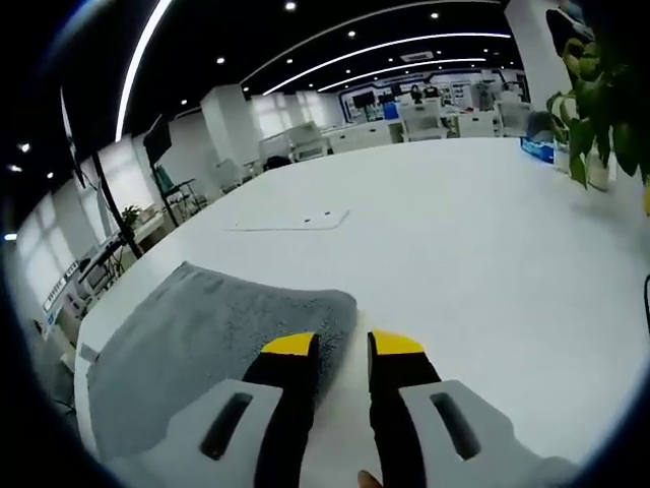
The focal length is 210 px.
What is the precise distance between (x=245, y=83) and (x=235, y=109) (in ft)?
3.890

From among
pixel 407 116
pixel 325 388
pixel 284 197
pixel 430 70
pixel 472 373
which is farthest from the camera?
pixel 430 70

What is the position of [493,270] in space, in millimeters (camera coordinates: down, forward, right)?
(28, 147, 134)

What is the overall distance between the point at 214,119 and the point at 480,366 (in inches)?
196.85

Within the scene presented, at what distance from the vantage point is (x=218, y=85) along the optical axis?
3.162m

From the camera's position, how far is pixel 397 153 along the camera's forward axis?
1.965 feet

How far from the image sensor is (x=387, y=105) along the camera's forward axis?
275.5 centimetres

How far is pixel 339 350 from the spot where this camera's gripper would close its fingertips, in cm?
2.3

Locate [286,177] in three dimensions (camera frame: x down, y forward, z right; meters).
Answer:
(-0.221, 0.749, -0.179)

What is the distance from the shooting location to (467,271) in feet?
0.517

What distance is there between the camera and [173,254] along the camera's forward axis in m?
0.431

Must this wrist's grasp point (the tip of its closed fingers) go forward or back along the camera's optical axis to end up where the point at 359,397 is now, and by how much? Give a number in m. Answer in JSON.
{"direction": "back", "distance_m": 0.025}

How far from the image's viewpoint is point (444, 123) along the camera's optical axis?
194.2cm

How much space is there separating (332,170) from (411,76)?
21.811 ft

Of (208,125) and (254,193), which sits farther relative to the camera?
(208,125)

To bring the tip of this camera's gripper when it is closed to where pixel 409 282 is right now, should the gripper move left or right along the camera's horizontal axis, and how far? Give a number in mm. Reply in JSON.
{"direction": "right", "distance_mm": 51}

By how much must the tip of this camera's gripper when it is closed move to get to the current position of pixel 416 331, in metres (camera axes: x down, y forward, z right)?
(0.009, 0.003, 0.044)

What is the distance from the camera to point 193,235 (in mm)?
510

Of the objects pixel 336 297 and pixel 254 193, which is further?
pixel 254 193

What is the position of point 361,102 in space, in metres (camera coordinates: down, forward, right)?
(-3.613, 4.894, 0.663)

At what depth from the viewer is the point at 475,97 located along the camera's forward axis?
2022 millimetres

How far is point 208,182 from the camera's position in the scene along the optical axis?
4.268 m

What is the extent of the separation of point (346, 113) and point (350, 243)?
663.0cm

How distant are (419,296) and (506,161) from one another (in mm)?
424

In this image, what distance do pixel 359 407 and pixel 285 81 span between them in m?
6.237

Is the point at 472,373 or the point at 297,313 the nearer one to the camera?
the point at 472,373

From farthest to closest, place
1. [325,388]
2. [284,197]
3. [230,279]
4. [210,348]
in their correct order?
[284,197]
[230,279]
[210,348]
[325,388]
